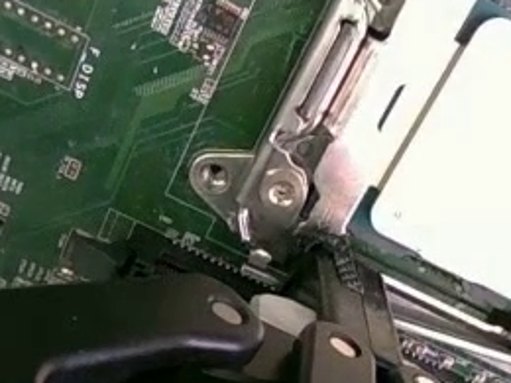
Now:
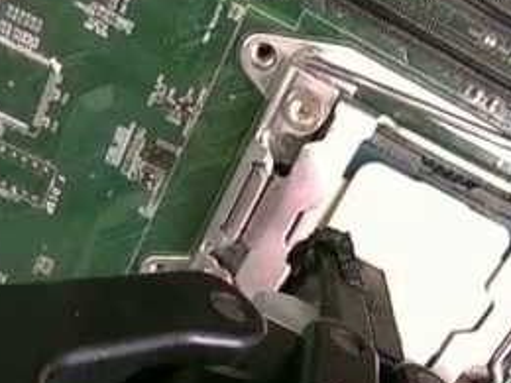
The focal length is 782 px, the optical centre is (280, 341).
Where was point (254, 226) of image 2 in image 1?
[340, 108]
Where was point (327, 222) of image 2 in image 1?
[433, 101]
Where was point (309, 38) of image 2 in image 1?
out of view
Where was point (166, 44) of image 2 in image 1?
out of view
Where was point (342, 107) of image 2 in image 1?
out of view
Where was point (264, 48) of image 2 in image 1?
out of view
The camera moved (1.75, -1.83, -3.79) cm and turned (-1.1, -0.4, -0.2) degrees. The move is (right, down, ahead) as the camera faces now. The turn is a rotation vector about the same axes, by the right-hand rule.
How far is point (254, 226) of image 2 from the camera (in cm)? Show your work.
In image 1: (340, 108)
Lens distortion: small
Corrected for the turn = (340, 108) rotated by (1.1, 0.4, 0.2) degrees = (347, 92)
Parallax in y = 92 − 226 = -134 px
Pixels from centre = 92 − 341 = -249 px
Depth = (focal length × move down − pixels from centre × move ahead) / parallax = (782 × (-1.83) − (-249) × (-3.79)) / (-134) = (-1431.06 − 943.71) / (-134) = -2374.77 / (-134) = 17.7 cm
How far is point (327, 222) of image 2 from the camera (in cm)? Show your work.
In image 1: (433, 101)
Lens distortion: small
Corrected for the turn = (433, 101) rotated by (1.1, 0.4, 0.2) degrees = (441, 85)
Parallax in y = 85 − 222 = -137 px
Pixels from centre = 85 − 341 = -256 px
Depth = (focal length × move down − pixels from centre × move ahead) / parallax = (782 × (-1.83) − (-256) × (-3.79)) / (-137) = (-1431.06 − 970.24) / (-137) = -2401.3 / (-137) = 17.5 cm
